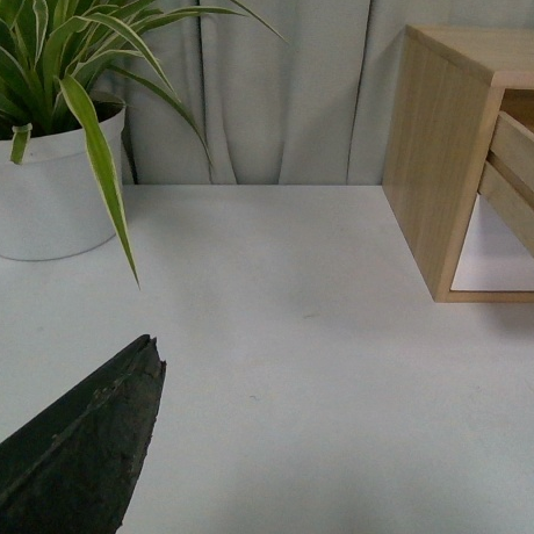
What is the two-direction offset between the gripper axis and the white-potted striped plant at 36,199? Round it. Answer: 10 inches left, 4 inches down
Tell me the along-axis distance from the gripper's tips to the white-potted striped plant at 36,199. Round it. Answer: 13 inches
